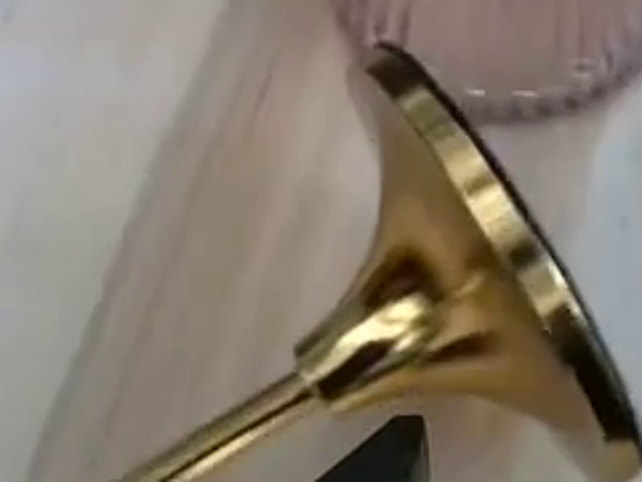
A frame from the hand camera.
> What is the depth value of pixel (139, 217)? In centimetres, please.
16.4 cm
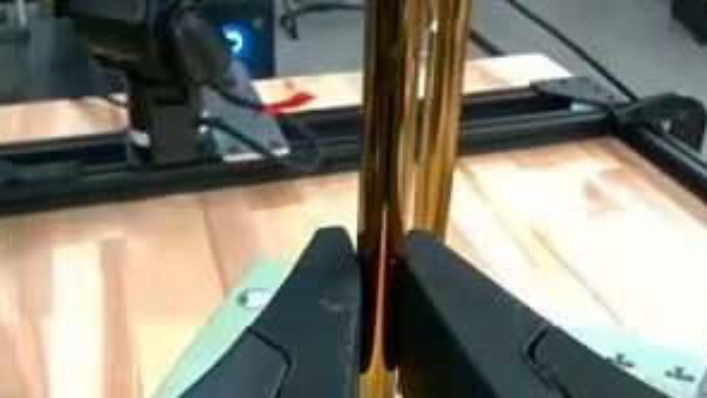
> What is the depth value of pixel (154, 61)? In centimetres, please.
49.8 cm
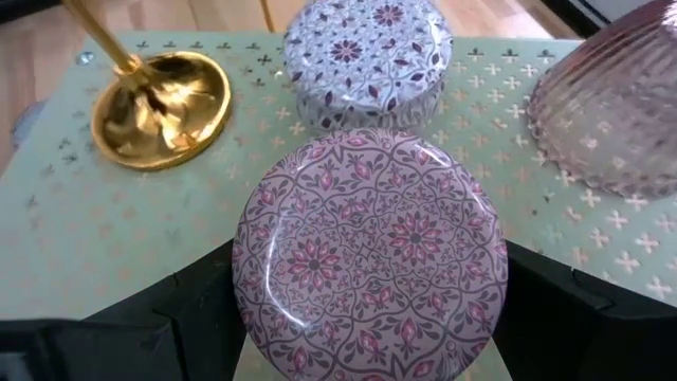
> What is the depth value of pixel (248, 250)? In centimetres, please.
7.9 cm
